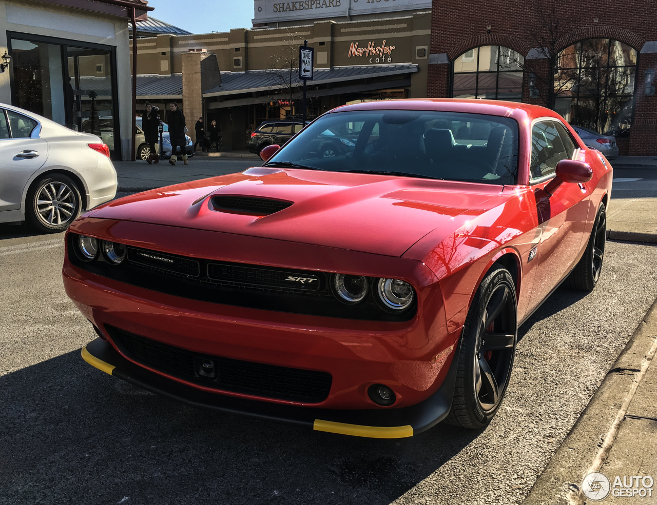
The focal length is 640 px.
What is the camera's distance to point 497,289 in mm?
2789

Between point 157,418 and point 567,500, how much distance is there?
5.82ft

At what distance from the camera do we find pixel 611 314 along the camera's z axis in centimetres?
470

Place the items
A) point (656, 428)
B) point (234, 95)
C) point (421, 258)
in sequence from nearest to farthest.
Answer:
point (421, 258) < point (656, 428) < point (234, 95)

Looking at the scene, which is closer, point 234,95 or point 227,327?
point 227,327

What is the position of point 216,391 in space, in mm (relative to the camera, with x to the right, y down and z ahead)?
(-441, 549, 2525)

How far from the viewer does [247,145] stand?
134 feet

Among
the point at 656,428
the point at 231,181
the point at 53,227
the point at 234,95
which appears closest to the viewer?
the point at 656,428

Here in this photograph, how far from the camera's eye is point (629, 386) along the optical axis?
3250 mm

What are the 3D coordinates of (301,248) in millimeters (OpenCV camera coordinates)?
(-100, -15, 2346)

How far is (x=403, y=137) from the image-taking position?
12.6 feet

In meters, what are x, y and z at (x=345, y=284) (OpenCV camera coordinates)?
(0.06, 0.12, 2.38)

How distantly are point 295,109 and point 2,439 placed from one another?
37.4m

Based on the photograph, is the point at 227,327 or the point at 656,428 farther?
the point at 656,428

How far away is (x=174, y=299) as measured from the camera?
2520 mm

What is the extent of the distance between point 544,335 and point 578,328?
303 mm

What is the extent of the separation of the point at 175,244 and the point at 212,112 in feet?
127

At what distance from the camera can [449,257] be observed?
7.77 feet

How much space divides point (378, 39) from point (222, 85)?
10.1 metres

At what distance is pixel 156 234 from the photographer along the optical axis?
2.63 meters

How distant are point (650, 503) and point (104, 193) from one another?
7026 mm

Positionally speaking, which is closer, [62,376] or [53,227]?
[62,376]

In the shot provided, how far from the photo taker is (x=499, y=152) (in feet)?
11.8
